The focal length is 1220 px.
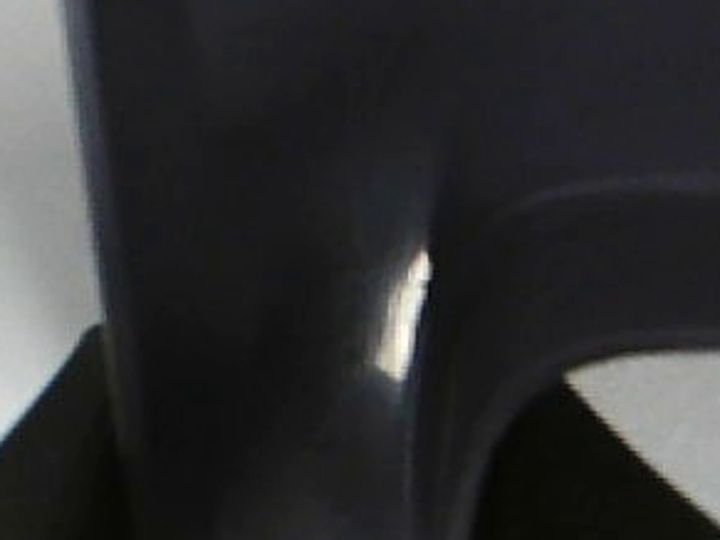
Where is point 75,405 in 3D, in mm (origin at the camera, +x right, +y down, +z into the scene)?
(-23, 11, 100)

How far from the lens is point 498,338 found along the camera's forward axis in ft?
0.376

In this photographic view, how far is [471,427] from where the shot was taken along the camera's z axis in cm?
11.4

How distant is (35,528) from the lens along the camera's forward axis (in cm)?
8.4

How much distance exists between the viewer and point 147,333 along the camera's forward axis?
11.8cm

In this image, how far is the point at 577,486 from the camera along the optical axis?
0.091 m

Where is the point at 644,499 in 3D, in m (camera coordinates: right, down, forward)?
(0.020, 0.016, 0.090)

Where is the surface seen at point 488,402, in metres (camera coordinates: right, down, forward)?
(0.011, 0.011, 0.107)

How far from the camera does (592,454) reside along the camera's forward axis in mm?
95

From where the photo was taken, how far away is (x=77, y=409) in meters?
0.100

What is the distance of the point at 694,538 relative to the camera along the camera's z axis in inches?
3.35

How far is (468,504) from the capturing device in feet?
0.383
